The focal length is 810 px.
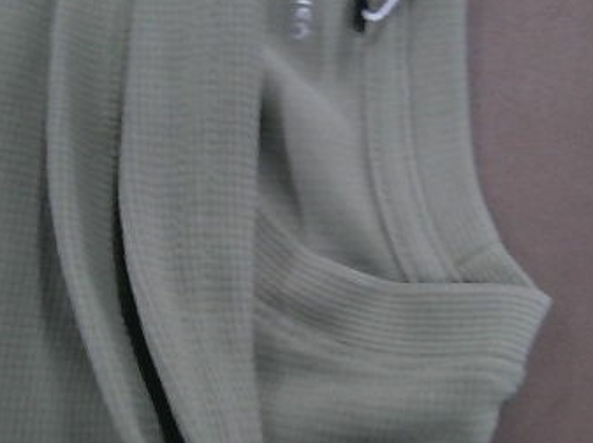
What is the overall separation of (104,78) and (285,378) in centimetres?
9.0

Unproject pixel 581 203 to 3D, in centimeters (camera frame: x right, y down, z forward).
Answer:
(7.3, -0.5, 20.9)

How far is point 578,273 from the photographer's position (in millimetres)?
203

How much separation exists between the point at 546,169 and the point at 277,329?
0.268 feet

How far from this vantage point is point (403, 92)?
0.698 feet

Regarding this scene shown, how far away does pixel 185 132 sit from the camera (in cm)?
20.7

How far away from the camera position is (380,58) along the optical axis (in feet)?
0.704

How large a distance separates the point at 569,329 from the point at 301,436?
0.072 meters

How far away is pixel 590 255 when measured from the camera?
0.671 feet

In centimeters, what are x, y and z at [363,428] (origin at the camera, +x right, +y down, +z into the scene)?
(1.5, 4.7, 18.2)

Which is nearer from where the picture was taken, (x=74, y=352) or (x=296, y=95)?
(x=74, y=352)

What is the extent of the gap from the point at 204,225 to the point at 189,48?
0.164ft

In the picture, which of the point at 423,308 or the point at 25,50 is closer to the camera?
the point at 423,308

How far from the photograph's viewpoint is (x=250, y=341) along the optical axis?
0.624 feet

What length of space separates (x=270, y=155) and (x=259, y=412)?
2.58 inches

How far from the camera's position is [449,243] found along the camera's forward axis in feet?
0.663

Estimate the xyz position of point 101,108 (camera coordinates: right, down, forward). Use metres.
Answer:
(-0.049, -0.028, 0.210)

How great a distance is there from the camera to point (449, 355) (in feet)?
0.616

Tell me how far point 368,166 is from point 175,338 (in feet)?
0.215

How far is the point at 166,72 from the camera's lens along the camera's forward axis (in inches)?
8.38
